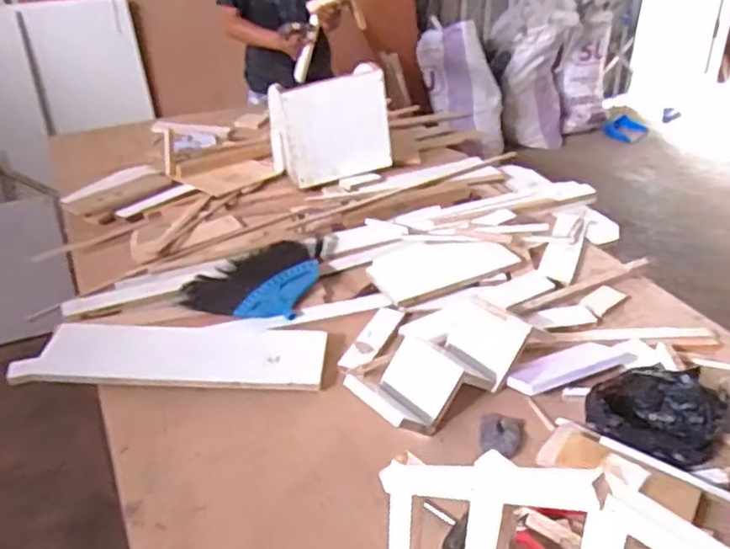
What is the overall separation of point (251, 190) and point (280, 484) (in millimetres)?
971

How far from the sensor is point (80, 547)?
1.736 m

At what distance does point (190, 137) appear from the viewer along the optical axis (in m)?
2.007

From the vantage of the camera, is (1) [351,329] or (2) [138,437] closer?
(2) [138,437]

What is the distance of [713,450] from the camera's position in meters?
1.071

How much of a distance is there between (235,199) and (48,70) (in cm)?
111.8

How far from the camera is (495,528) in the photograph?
492mm

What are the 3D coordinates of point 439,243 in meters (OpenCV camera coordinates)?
(0.166, -0.069, 1.483)

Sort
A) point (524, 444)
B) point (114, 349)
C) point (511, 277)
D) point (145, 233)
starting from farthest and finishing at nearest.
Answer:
point (145, 233) → point (511, 277) → point (114, 349) → point (524, 444)

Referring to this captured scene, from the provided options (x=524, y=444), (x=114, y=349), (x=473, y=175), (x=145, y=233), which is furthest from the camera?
(x=473, y=175)

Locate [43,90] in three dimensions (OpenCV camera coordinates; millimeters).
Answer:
(-1151, -657, 2372)

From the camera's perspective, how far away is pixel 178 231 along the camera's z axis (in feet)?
5.084

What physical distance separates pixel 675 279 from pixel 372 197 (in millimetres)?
1363

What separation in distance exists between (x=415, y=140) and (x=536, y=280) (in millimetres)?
668

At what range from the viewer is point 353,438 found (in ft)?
3.602

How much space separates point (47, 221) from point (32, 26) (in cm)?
68.3

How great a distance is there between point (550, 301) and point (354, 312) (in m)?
0.412

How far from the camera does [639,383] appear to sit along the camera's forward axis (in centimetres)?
112.5

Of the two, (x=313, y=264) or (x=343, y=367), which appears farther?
(x=313, y=264)

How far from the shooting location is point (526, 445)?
1084mm

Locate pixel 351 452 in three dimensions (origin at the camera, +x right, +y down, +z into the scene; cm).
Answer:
(-2.1, 28.8, 107.3)

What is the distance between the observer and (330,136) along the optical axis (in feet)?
5.650
